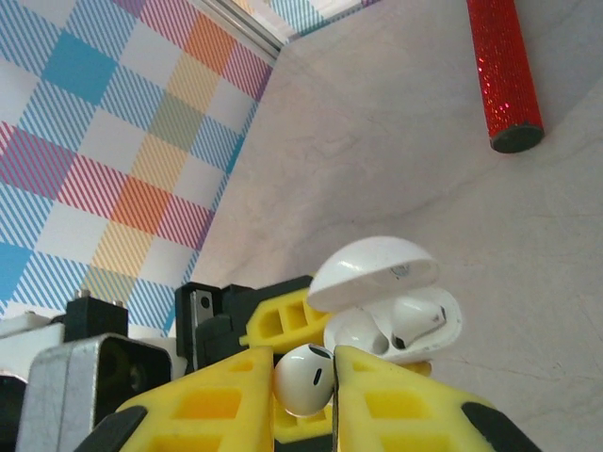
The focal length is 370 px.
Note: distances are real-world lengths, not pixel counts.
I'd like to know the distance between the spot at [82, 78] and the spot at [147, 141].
14.1 cm
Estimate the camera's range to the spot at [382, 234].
39.9 cm
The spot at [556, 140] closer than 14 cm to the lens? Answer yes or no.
no
